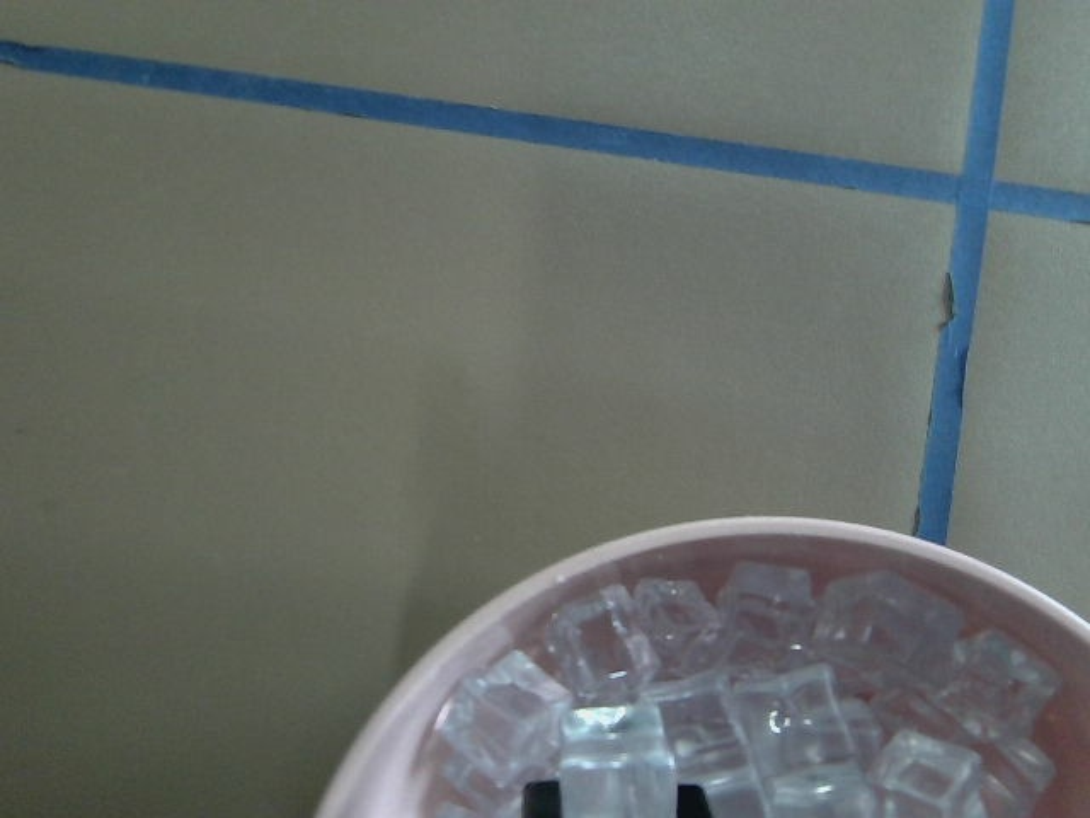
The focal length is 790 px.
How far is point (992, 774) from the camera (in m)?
0.191
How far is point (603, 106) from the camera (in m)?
0.273
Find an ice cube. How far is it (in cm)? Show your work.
Position in the image: (501, 716)
Opposite edges: (472, 760), (545, 673)
Size in the image = √((545 - 472)² + (760 - 673)²) = 114 px
Actual size ≈ 2.8 cm
Distance from the camera = focal length × actual size / size in the image = 790 × 2.8 / 114 = 19.4 cm
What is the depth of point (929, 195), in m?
0.263
